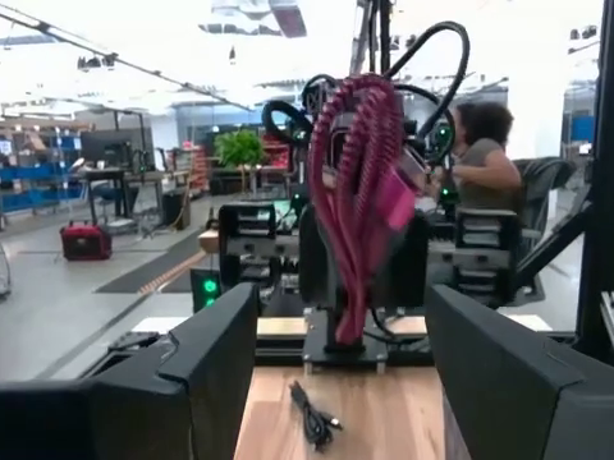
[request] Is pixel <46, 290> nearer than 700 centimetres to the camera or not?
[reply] yes
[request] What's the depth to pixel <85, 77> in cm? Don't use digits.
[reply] five hundred twenty-eight centimetres
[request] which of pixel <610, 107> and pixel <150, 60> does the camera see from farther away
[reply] pixel <150, 60>
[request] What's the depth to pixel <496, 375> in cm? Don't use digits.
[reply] seven centimetres
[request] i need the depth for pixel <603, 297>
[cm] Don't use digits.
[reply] fifty-six centimetres
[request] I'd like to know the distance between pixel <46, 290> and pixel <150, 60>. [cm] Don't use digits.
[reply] three hundred eleven centimetres
